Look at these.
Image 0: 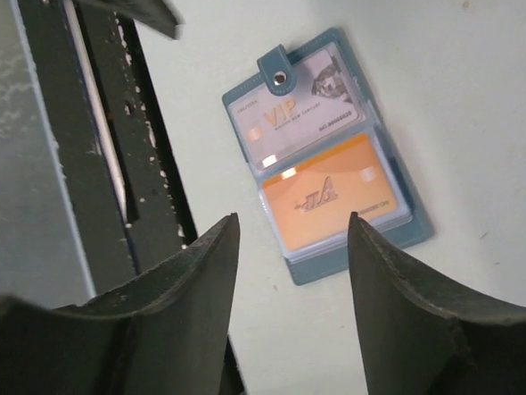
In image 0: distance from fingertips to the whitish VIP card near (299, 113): 14.4 cm.
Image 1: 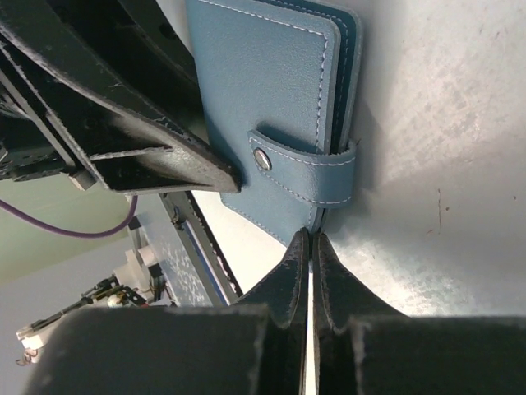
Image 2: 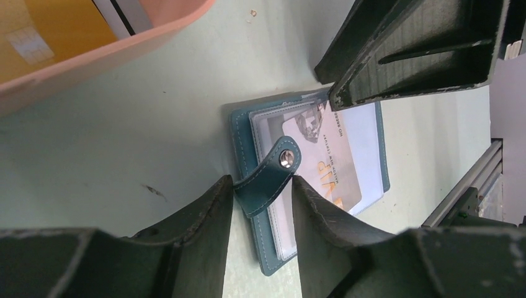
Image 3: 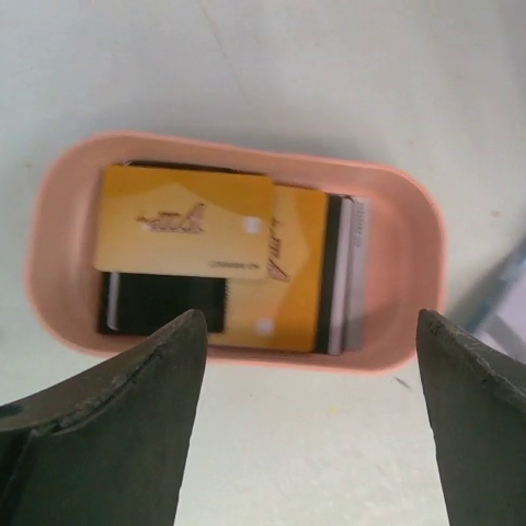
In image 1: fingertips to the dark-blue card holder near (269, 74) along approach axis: 2.6 cm.
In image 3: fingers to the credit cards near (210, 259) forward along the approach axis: 7.4 cm.
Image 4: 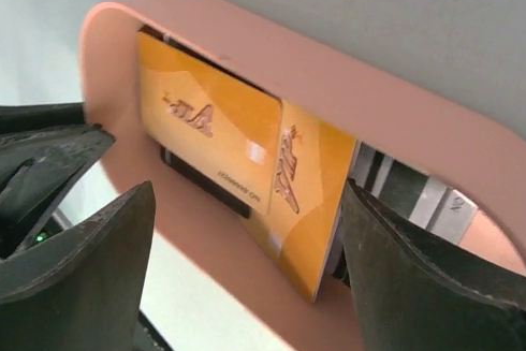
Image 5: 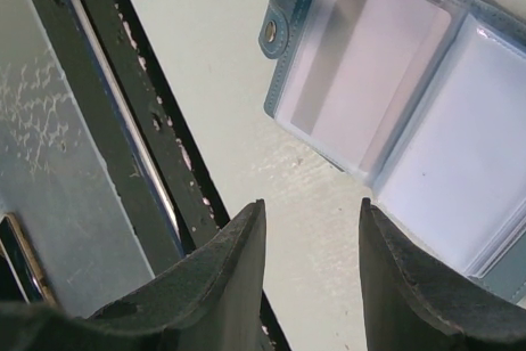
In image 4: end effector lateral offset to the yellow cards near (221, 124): 1.0 cm to the left.
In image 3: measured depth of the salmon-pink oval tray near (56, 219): 22.6 cm.
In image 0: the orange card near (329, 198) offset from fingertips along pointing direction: 7.4 cm.
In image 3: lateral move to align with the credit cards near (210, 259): 5.2 cm to the left.
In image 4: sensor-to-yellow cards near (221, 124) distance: 18.7 cm.
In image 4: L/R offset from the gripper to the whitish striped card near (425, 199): 5.5 cm to the right.
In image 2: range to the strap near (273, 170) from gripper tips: 1.5 cm.
